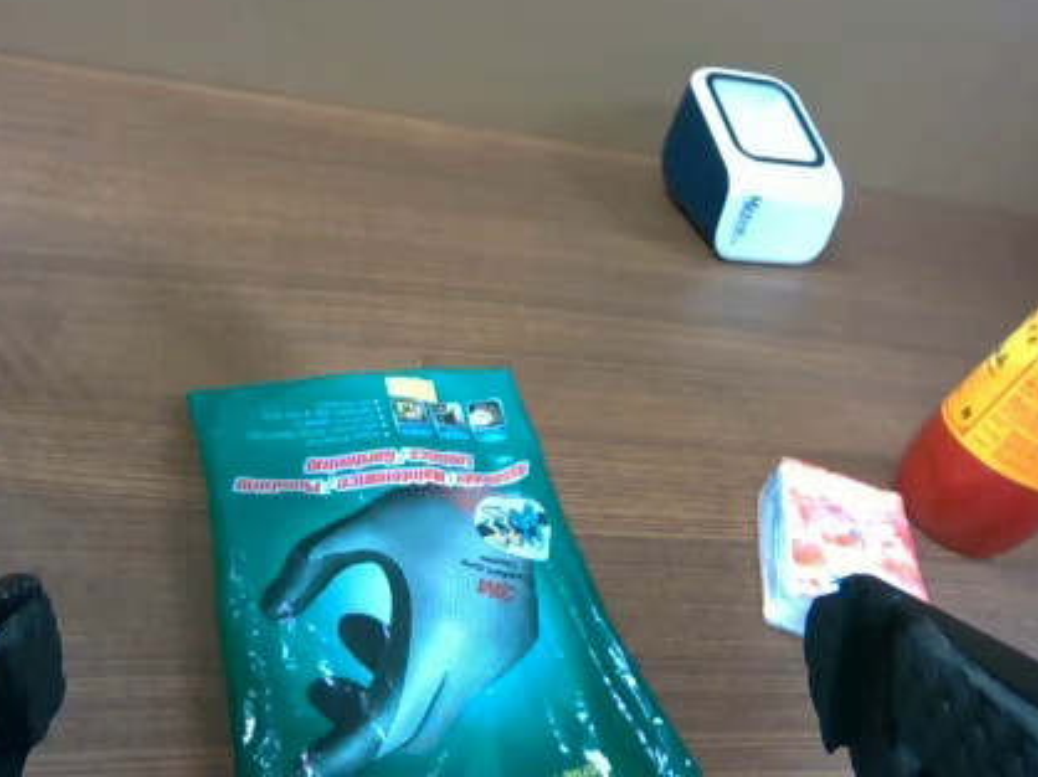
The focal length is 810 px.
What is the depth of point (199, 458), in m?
0.295
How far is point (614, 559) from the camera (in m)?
0.314
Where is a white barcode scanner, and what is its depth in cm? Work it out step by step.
Location: (751, 170)
Endpoints: (663, 160), (839, 172)
Span in pixels = sqrt((839 - 663)^2 + (172 - 160)^2) = 176 px
Physical span: about 11.7 cm
Depth = focal length * physical span / span in pixels = 810 * 11.7 / 176 = 53.8 cm
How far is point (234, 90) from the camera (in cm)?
58.3
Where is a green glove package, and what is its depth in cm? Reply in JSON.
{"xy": [425, 656], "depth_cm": 24.4}
